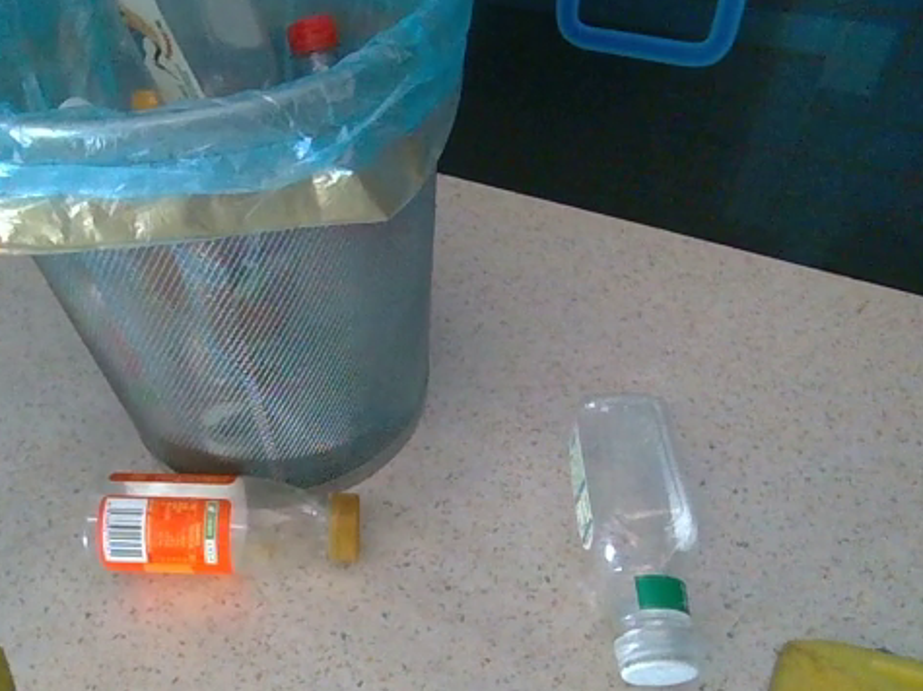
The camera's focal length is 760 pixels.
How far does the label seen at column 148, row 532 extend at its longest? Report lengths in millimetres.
73 millimetres.
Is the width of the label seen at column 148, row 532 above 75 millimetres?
No.
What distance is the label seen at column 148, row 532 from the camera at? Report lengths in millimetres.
425 millimetres.
